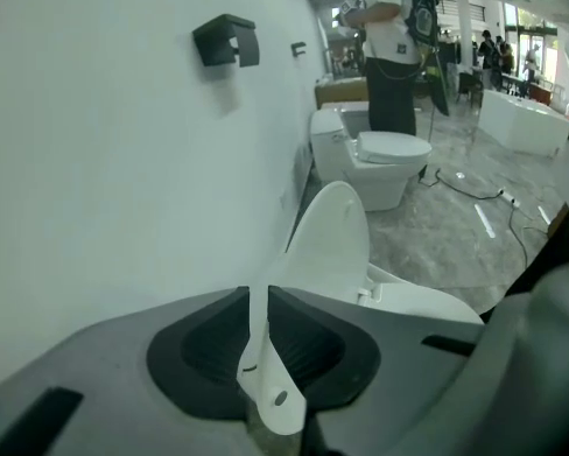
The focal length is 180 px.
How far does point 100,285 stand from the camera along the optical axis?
18.2cm

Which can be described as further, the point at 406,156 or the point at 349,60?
the point at 349,60

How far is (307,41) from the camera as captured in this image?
1457 mm

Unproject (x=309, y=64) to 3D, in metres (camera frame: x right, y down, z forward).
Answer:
(0.360, -1.834, 1.524)

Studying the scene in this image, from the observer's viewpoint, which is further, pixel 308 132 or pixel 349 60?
pixel 349 60

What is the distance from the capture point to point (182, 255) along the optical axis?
341mm

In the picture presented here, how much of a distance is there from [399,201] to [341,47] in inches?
176.64

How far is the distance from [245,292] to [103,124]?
0.991 ft

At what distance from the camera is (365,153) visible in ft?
2.982

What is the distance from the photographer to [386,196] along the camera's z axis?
3.644ft

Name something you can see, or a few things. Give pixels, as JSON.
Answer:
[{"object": "white wall", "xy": [50, 134]}]

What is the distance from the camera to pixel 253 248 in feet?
2.162

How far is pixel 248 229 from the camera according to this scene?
23.88 inches

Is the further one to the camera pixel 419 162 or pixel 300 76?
pixel 300 76

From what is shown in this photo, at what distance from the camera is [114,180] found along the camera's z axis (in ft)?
0.614

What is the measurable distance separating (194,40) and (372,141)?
41.06 inches

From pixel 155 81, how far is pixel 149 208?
0.244 meters

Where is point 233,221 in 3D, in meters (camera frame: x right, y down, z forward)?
(-0.151, -0.019, 0.514)
